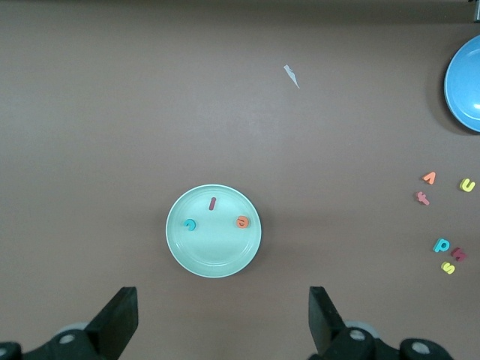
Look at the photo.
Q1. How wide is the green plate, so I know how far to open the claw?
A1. about 19.5 centimetres

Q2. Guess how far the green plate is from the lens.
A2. about 62.0 centimetres

